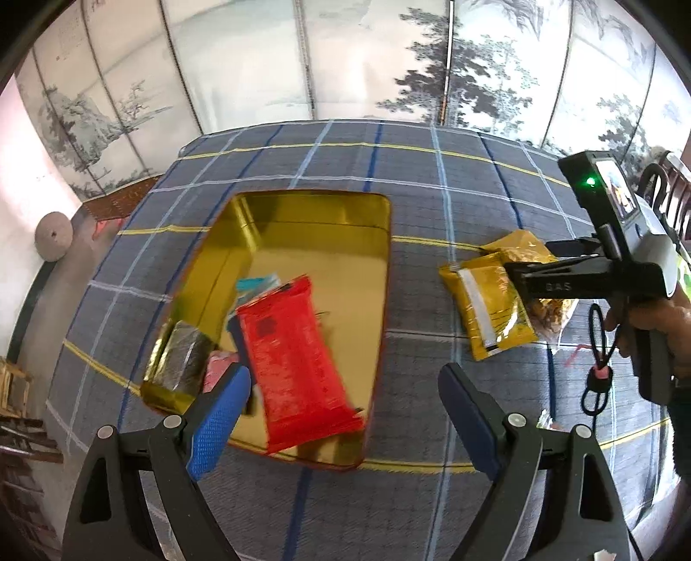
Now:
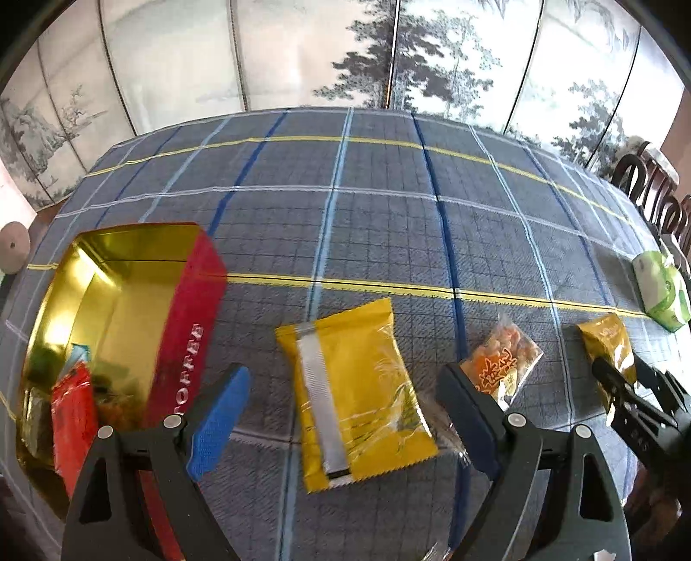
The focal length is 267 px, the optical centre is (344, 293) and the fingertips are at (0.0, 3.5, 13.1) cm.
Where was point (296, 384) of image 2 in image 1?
[459, 297]
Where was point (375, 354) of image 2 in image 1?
[499, 280]
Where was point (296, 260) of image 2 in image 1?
[434, 230]
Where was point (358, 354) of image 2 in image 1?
[492, 280]
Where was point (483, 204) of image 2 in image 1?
[539, 205]
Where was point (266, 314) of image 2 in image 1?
[424, 260]
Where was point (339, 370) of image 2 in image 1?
[484, 288]
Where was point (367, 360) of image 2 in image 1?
[496, 283]
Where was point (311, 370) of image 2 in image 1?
[469, 288]
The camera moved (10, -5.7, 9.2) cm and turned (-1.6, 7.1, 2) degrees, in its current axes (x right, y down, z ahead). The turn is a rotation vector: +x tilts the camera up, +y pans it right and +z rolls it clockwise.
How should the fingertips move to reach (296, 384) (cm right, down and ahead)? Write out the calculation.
Match in image 1: (459, 297)
Lens distortion: too large to triangulate
Estimated depth ≈ 13.8 cm
Right of the camera ≈ -2.6 cm
Down from the camera ≈ 5.0 cm
From the fingertips = (right, down, depth) − fingertips = (-2.6, 5.0, 13.8) − (0.0, 3.5, 13.1) = (-2.6, 1.5, 0.7) cm
Between the fingers? maybe
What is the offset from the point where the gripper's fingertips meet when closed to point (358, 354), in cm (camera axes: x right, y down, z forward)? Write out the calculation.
Match in image 1: (492, 280)
Lens distortion: too large to triangulate
Estimated depth ≈ 14.1 cm
Right of the camera = (x − centre x) × depth / focal length = (358 − 344) × 14.1 / 267 = 0.7 cm
Down from the camera = (y − centre y) × depth / focal length = (354 − 293) × 14.1 / 267 = 3.2 cm
From the fingertips = (right, down, depth) − fingertips = (0.7, 3.2, 14.1) − (0.0, 3.5, 13.1) = (0.7, -0.3, 1.0) cm
Between the fingers? maybe
